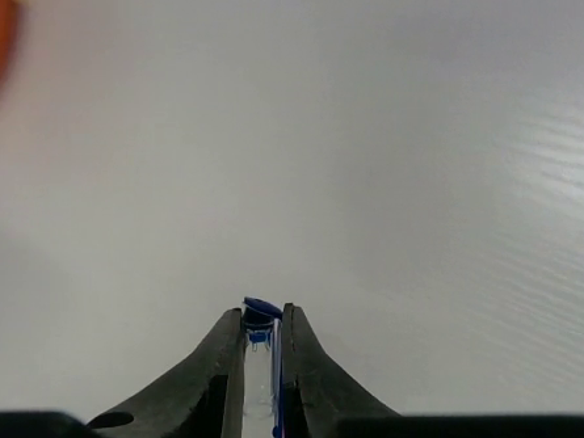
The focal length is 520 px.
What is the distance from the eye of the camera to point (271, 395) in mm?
243

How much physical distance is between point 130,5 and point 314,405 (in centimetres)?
26.4

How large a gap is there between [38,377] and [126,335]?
0.218ft

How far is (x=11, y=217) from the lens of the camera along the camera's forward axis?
30.0cm

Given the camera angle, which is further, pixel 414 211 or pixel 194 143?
pixel 194 143

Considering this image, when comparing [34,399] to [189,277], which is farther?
[34,399]

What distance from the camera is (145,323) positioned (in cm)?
26.7

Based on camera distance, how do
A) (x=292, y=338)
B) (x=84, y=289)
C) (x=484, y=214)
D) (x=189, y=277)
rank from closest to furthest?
(x=292, y=338)
(x=484, y=214)
(x=189, y=277)
(x=84, y=289)

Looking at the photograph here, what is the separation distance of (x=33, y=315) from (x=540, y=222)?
26.7 cm

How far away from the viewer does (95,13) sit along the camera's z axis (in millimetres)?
288

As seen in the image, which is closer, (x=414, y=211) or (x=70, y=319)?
(x=414, y=211)

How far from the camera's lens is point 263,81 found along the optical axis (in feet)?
0.833

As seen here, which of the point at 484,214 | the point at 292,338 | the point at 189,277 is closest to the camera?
the point at 292,338

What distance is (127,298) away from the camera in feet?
0.890

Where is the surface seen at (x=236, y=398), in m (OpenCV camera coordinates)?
(-0.012, 0.038, 0.107)

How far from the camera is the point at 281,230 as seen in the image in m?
0.246

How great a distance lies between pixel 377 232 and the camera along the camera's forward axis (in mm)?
232

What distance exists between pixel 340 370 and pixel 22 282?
25.9 cm

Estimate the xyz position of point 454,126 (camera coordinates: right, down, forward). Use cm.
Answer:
(6.9, -3.9, 22.4)

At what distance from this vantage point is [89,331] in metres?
0.278

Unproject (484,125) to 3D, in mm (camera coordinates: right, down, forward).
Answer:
(81, -39, 221)

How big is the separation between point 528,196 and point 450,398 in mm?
90

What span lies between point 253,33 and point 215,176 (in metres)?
0.072
